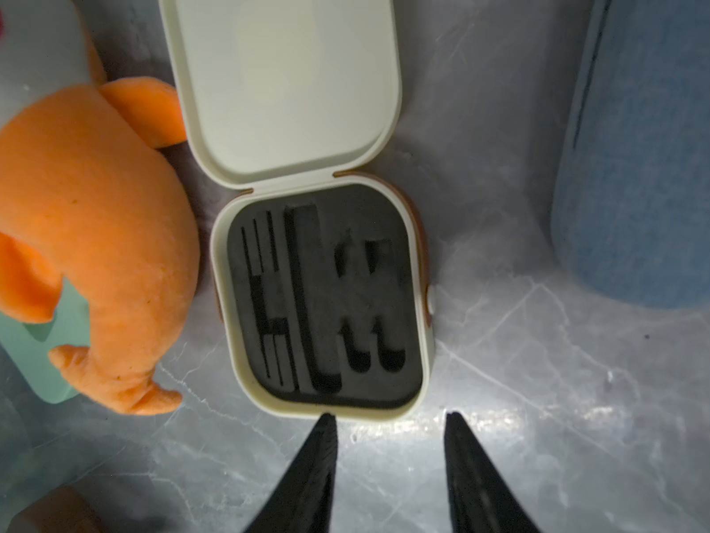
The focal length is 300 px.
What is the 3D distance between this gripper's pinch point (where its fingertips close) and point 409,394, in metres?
0.050

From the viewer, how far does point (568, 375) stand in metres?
0.128

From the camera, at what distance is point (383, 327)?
14.2cm

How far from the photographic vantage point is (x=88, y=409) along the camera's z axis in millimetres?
258

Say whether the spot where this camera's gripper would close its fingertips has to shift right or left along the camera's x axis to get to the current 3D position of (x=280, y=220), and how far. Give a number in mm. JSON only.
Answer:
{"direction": "left", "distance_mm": 42}

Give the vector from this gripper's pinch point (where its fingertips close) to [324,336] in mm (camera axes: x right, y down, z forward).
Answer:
(-22, -16, 60)

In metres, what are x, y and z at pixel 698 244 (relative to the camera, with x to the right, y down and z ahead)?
(0.106, -0.006, 0.085)

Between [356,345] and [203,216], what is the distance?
0.111 metres

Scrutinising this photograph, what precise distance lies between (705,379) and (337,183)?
16.7 centimetres

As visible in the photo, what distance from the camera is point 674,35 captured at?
7.9cm

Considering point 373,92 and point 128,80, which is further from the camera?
point 128,80

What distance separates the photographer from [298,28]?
0.415ft

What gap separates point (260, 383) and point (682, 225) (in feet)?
0.623

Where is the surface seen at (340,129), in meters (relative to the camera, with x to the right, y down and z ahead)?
(-0.006, -0.055, 0.128)

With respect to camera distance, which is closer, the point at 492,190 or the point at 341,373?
the point at 492,190

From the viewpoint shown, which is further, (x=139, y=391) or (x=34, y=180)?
(x=139, y=391)

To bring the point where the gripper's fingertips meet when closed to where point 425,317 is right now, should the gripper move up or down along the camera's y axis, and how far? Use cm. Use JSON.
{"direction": "up", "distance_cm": 2.9}

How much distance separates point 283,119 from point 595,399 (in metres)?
0.180

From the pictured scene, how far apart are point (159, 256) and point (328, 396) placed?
10.3 centimetres

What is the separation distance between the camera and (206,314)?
0.195 metres

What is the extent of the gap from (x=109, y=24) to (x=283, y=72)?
118 millimetres

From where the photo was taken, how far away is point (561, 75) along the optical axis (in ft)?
0.357

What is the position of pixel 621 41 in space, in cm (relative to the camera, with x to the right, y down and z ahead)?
(8.1, -6.4, 8.4)

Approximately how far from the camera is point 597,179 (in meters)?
0.093

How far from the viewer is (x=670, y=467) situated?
120mm
